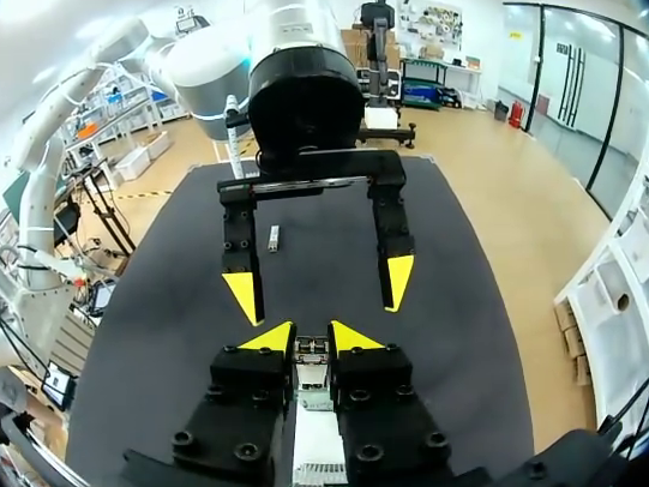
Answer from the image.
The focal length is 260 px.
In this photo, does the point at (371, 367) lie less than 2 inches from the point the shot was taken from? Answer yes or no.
No.

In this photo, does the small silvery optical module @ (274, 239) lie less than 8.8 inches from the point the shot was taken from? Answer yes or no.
No.

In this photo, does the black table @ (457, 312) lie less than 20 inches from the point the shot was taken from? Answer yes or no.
Yes.

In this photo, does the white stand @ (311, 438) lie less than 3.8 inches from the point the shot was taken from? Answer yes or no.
No.

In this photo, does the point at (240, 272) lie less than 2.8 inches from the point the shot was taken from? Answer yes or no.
No.

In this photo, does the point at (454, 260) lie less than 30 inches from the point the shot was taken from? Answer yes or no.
Yes.

